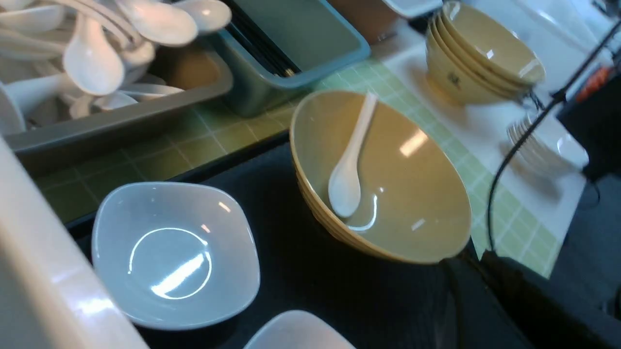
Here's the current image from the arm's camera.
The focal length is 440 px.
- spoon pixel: [346, 164]
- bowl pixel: [412, 204]
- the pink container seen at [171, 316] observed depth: No pink container in this image
